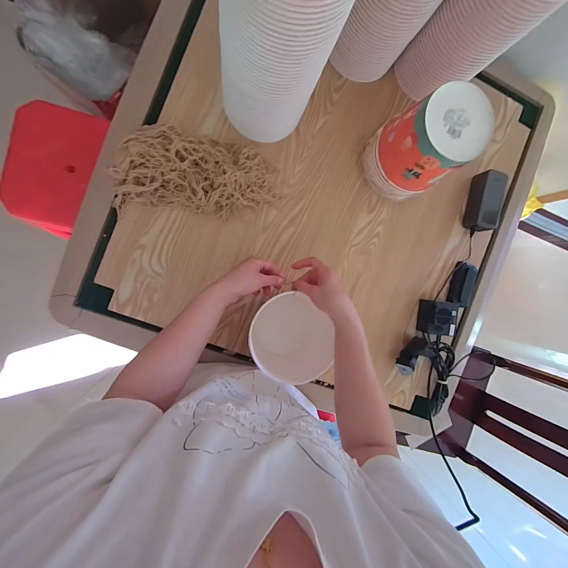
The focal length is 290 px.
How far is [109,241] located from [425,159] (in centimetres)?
61.0

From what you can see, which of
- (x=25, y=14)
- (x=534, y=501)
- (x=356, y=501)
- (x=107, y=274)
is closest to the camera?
(x=356, y=501)

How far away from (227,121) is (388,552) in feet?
2.293

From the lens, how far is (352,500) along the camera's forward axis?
28.3cm

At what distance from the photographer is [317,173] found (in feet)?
2.103

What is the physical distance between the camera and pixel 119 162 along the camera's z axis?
0.525m

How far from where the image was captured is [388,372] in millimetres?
682

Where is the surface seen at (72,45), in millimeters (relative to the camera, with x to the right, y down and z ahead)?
(-514, -578, 711)

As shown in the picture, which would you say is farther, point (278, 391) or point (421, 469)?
point (421, 469)

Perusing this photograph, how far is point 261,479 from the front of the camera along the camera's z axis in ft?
0.880

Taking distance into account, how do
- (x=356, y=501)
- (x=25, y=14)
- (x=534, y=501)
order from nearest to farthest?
(x=356, y=501)
(x=25, y=14)
(x=534, y=501)

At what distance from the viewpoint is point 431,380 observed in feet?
2.312

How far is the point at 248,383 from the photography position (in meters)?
0.452

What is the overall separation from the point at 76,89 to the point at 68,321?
612 millimetres

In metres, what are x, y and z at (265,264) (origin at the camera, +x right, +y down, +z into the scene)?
(-0.032, -0.034, 0.517)

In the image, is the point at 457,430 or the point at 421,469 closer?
the point at 457,430

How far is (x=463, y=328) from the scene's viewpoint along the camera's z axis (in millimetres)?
737

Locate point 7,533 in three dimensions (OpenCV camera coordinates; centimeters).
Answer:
(-15.4, 13.9, 16.3)

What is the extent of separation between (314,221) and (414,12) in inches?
15.22

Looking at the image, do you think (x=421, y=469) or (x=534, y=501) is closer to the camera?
(x=534, y=501)

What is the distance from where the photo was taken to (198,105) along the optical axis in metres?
0.599

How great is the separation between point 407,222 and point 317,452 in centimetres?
56.4

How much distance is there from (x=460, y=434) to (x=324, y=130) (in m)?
1.261
